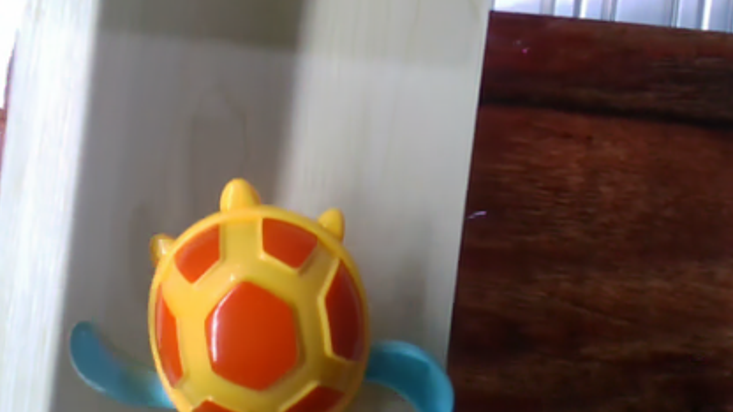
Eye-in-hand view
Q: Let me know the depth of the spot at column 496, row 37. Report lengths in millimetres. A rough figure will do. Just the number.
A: 544
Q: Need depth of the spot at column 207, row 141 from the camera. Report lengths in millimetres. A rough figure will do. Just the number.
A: 280
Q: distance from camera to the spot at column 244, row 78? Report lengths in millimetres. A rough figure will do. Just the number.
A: 280
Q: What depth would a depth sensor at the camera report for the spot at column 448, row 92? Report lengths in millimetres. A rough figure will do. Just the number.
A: 281
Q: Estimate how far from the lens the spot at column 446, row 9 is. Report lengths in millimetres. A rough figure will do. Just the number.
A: 282
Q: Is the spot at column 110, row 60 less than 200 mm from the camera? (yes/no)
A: No.
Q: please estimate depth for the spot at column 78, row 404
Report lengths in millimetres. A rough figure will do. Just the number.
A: 276
